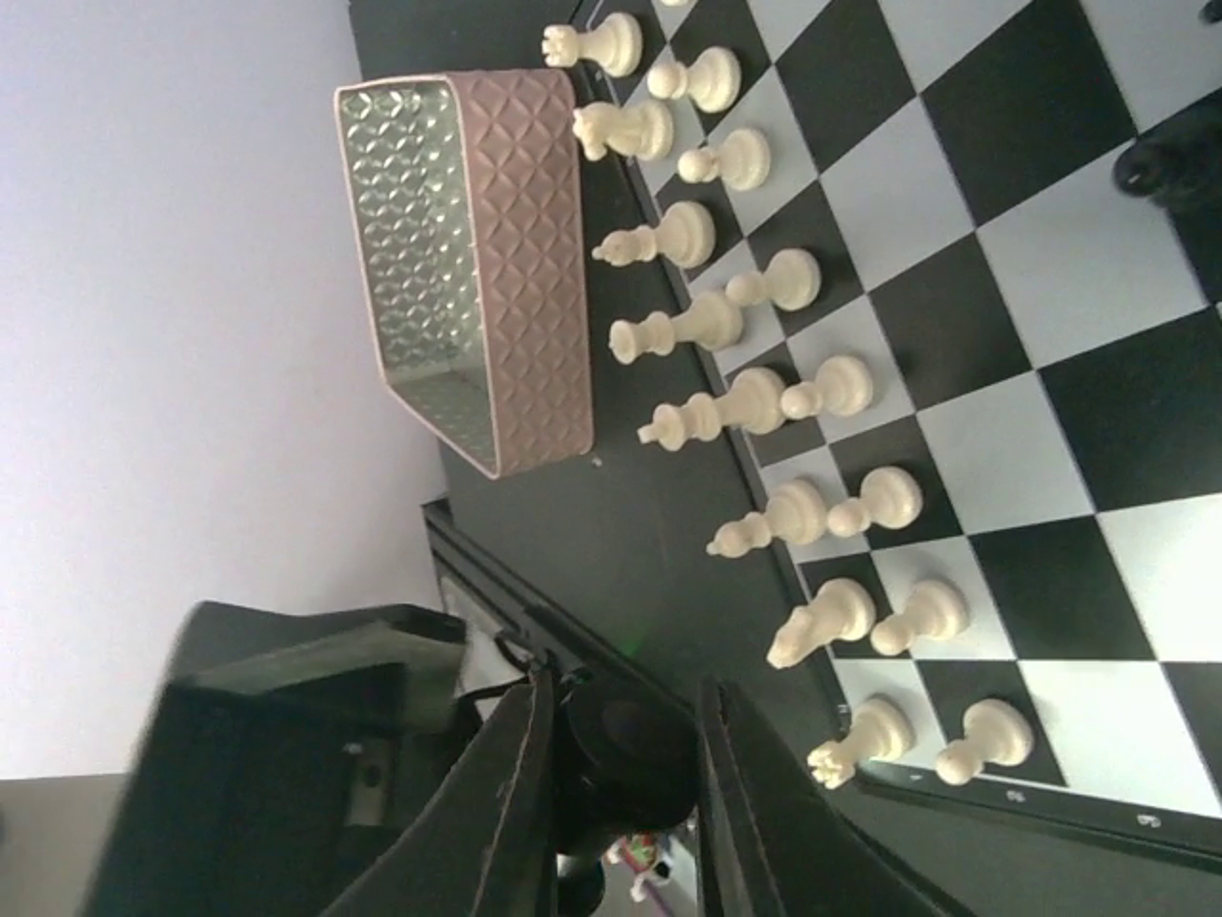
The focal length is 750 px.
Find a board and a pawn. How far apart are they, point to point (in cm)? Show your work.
Board: pixel (1028, 310), depth ≈ 15.0 cm
Pawn: pixel (999, 736), depth ≈ 17.7 cm
Offset in the image plane ≈ 9.7 cm
Depth offset = 17.7 - 15.0 = 2.7 cm
Total distance = sqrt(offset in the image plane^2 + depth offset^2) = sqrt(9.7^2 + 2.7^2) = 10.1 cm
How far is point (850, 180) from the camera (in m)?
0.177
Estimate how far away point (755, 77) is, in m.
0.193
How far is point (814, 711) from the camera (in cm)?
27.0
